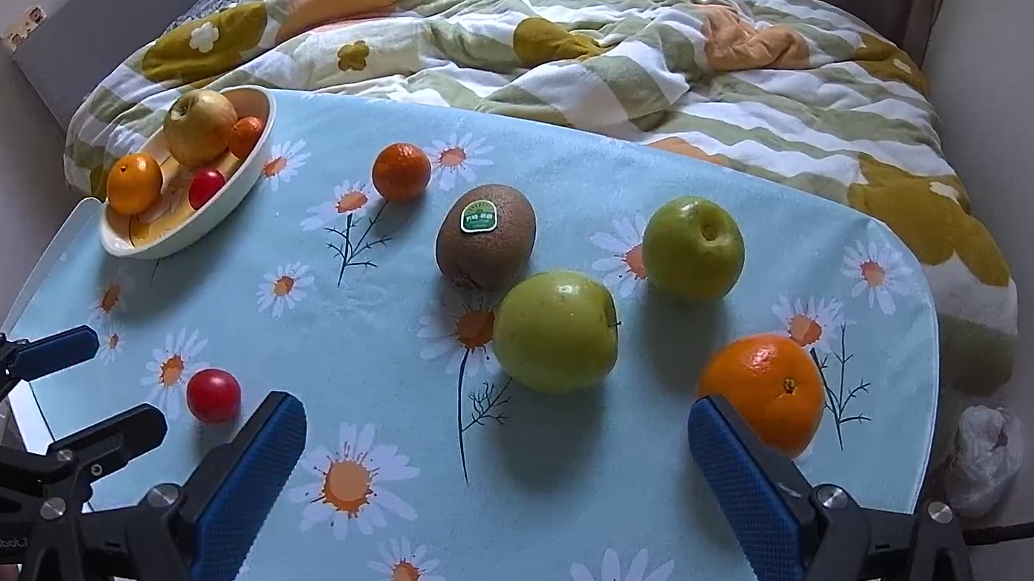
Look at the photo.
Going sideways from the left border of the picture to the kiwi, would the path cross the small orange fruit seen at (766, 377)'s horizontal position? no
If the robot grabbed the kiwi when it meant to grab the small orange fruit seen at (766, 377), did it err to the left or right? left
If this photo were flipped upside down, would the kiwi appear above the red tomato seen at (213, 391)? no
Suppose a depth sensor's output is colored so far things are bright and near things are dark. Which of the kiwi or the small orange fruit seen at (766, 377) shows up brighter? the kiwi
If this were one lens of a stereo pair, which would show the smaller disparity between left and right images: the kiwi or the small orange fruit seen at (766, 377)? the kiwi
